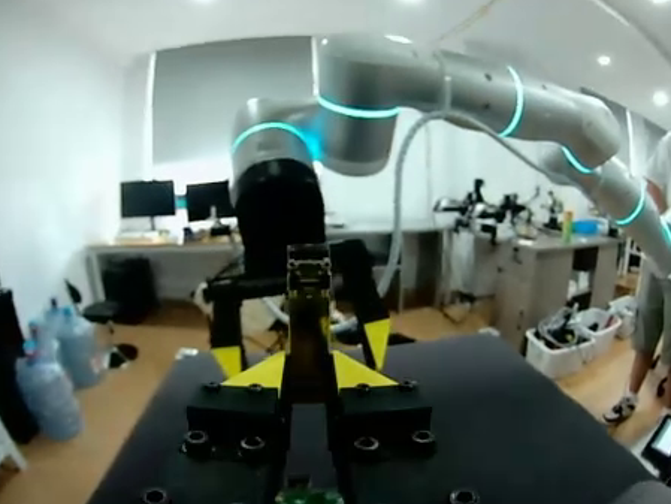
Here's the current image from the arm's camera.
Checking: how far is the point at column 328, row 105 from my camera right now? Answer: roughly 1.1ft
Find out if the point at column 329, row 27 is farther than 4ft from the camera Answer: yes
Which one's further back, the point at column 298, row 114 or the point at column 189, row 335? Answer: the point at column 189, row 335
How far is the point at column 233, row 24 from where the picture was taken? Answer: roughly 7.0ft
How much distance separates the camera from the point at column 108, row 180? Answer: roughly 7.6ft
From this vantage point, how far off is the point at column 514, row 50? Answer: roughly 7.8ft
